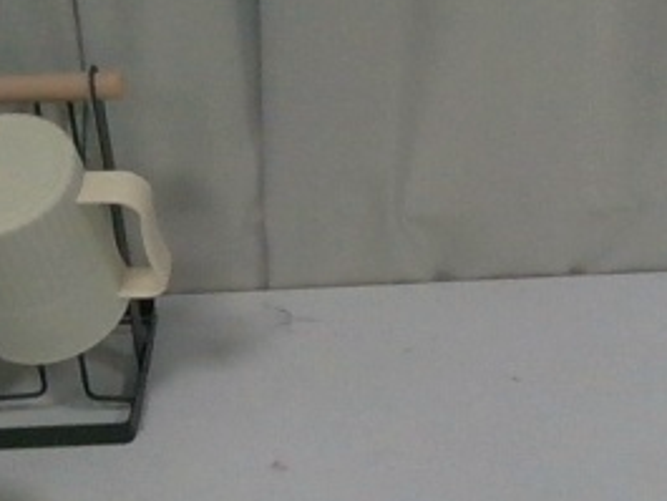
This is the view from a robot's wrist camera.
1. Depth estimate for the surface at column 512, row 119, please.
572 millimeters
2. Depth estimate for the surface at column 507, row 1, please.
530 millimeters
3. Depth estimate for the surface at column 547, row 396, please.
537 millimeters
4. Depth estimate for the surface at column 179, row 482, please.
486 millimeters
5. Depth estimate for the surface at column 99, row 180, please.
438 millimeters
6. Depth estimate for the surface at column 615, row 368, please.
558 millimeters
